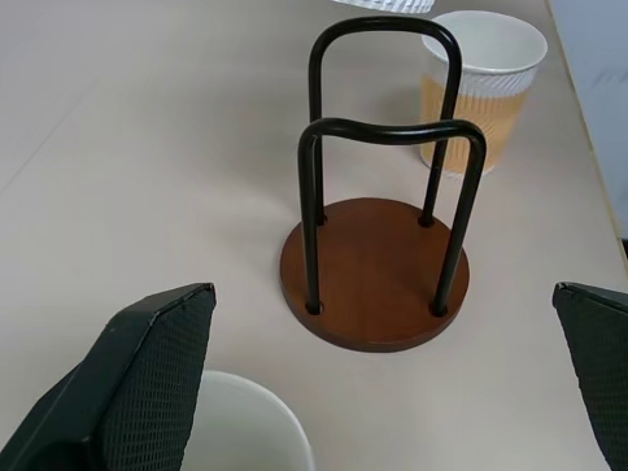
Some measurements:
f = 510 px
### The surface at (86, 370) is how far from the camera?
Approx. 66 mm

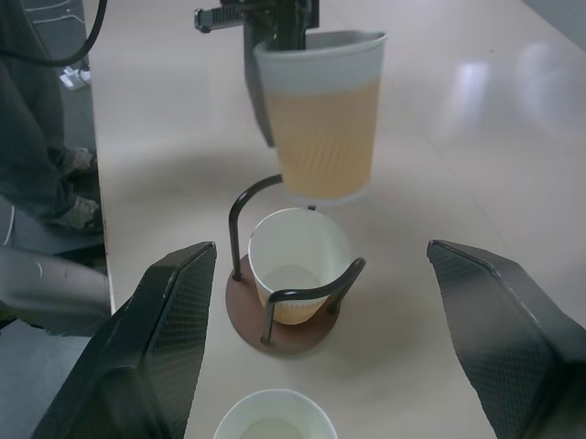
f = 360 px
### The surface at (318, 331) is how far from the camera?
Approx. 318 mm

